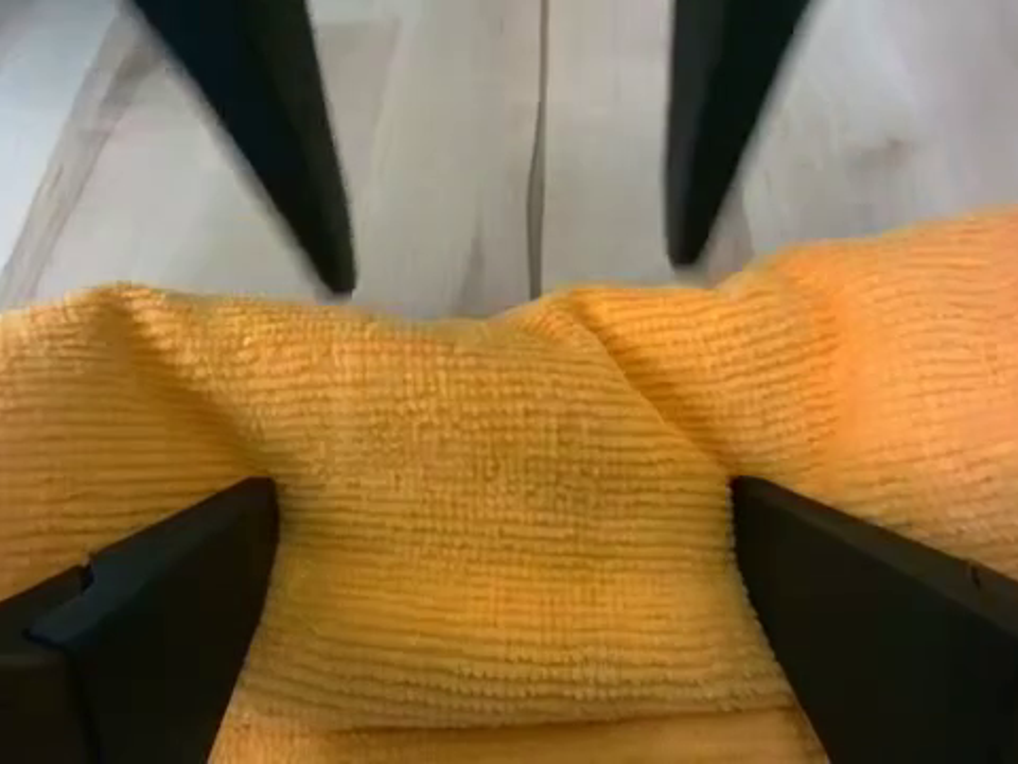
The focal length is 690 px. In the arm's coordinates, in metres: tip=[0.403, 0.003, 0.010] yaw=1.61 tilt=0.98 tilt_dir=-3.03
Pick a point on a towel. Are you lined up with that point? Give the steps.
Towel: at (510, 622)
Going straight down, the gripper lands at: (506, 508)
Error right in the image ≈ 0.000 m
Error up in the image ≈ -0.020 m
Image right, in the arm's axes = (cos(yaw), sin(yaw)) = (cos(1.61), sin(1.61)) = (-0.039, 0.999)
Image up, in the arm's axes = (-sin(yaw), cos(yaw)) = (-0.999, -0.039)
Move = error right × image right + error up × image up = 0.000 × (-0.039, 0.999) + (-0.020) × (-0.999, -0.039) = (0.020, 0.001) m
Target = tip + move = (0.403, 0.003) + (0.020, 0.001) = (0.423, 0.004) m
Distance to move = √(0.020² + 0.001²) = 0.02002 m
Lined up (within 0.02 m)? 0.02002 ≥ 0.02, so no
